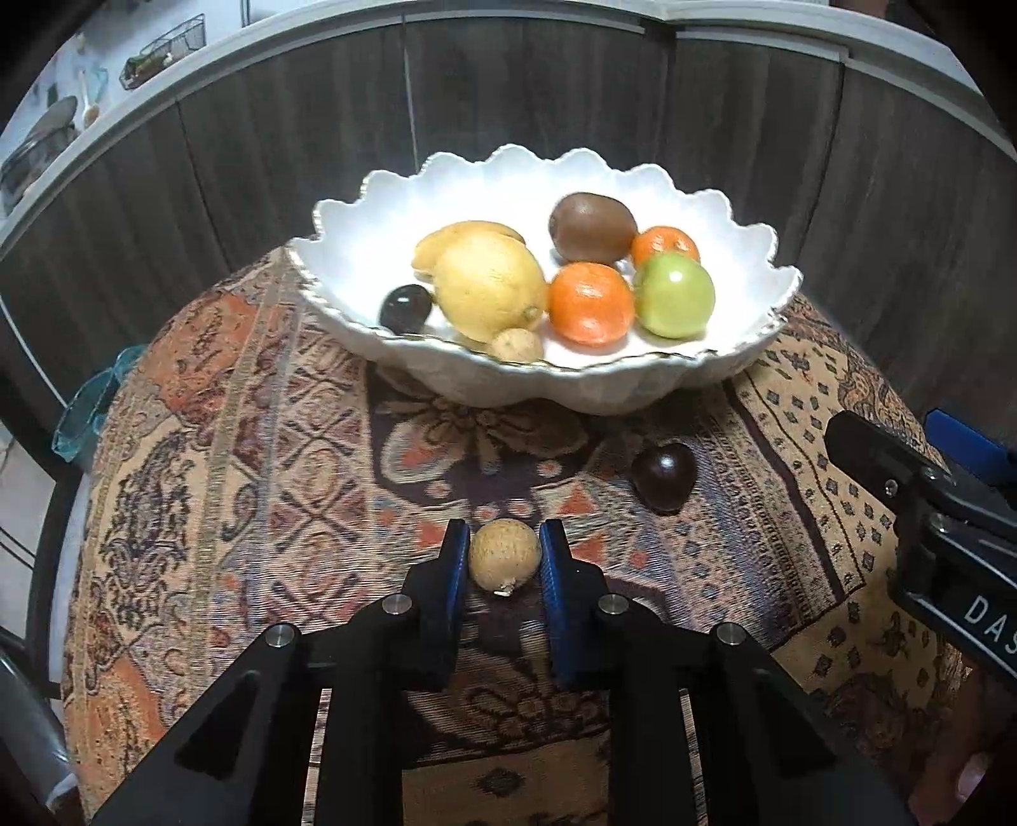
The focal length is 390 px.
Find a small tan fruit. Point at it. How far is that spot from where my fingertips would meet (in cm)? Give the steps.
Where the fingertips would meet: pixel (504, 534), depth ~ 13.1 cm
Small tan fruit: pixel (505, 554), depth ~ 10.8 cm
Ahead = object depth - fingertip depth = 10.8 - 13.1 = -2.3 cm
Right of the fingertips ~ 0.0 cm
Down from the fingertips ~ 0.0 cm
Total distance = sqrt(ahead**2 + right**2 + down**2) = sqrt((-2.3)**2 + 0.0**2 + 0.0**2) = 2.3 cm
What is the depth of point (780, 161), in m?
0.309
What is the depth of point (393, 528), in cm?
14.5
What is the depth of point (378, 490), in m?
0.156
